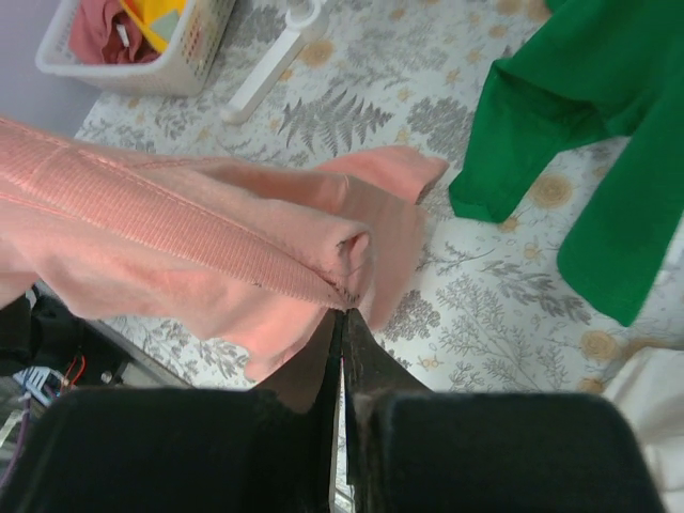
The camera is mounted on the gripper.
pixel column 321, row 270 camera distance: 15.2 cm
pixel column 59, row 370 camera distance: 54.4 cm
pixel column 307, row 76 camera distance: 58.1 cm
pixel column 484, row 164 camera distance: 44.8 cm
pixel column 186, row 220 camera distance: 13.9 cm
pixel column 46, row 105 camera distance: 69.2 cm
